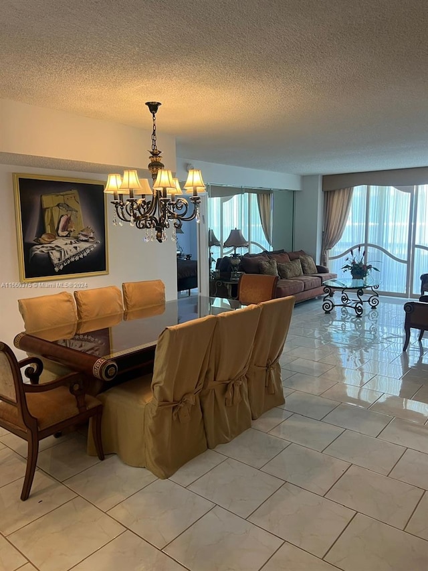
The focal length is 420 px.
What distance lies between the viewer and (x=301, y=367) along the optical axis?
457 cm

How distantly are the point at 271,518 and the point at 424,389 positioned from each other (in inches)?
95.0

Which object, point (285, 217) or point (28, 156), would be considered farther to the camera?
point (285, 217)

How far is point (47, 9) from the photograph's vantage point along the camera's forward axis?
1941 mm

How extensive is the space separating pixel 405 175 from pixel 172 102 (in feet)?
20.5

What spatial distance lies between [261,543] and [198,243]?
5679 millimetres

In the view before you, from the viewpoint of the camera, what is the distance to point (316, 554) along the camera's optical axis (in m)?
2.00

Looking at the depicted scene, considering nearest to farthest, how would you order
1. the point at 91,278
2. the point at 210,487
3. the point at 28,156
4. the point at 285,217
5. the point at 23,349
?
the point at 210,487
the point at 23,349
the point at 28,156
the point at 91,278
the point at 285,217

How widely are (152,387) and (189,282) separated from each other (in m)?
5.05

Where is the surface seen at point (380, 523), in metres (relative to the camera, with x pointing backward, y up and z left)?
(-2.21, -1.26, -0.88)

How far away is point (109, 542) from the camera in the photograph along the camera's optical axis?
2.08 meters

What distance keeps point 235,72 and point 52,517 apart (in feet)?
9.51

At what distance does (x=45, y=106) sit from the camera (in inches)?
142

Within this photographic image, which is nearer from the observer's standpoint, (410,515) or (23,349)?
(410,515)

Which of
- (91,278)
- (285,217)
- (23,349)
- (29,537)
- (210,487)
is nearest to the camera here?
(29,537)

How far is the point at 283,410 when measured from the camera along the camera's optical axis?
3541 mm

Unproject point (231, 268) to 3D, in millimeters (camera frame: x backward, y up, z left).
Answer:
(-7703, 307, -313)

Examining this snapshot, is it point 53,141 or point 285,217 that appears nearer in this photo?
point 53,141

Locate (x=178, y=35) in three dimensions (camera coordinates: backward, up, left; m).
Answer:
(-2.22, 1.32, 0.19)

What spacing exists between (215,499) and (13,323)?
285 cm

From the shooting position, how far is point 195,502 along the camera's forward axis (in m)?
2.38

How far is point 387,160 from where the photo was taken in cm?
700

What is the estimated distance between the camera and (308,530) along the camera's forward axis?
2164 mm
